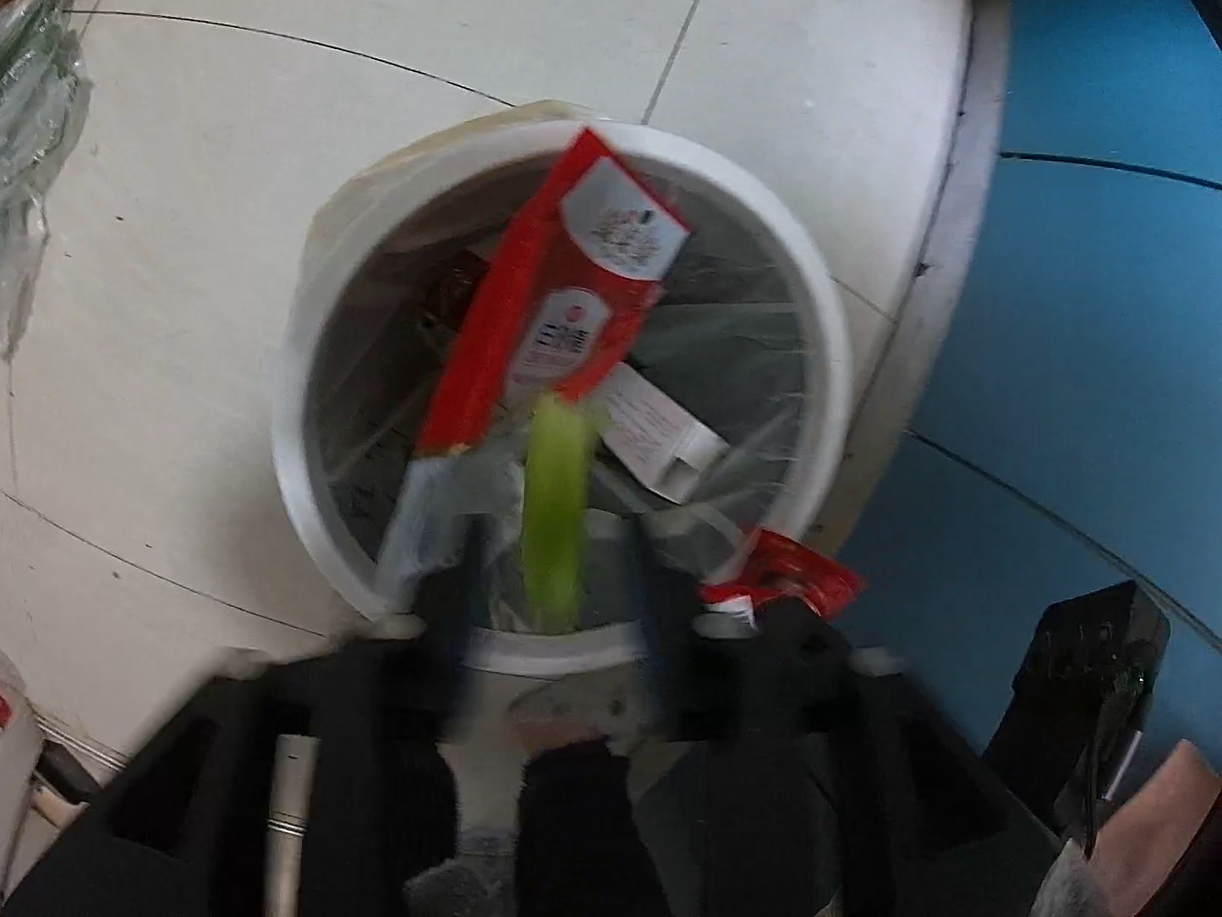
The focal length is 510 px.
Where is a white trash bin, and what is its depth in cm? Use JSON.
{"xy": [830, 359], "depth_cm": 21.3}
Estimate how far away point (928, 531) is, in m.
0.374
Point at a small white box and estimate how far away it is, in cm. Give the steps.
Pixel: (657, 432)
Endpoints: (626, 466), (676, 403)
Apparent span = √((676 − 626)² + (466 − 403)²) = 80 px
Real span ≈ 4.6 cm
Depth = focal length × real span / apparent span = 510 × 4.6 / 80 = 29.3 cm
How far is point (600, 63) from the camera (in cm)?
38.1
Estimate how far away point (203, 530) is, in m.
0.440
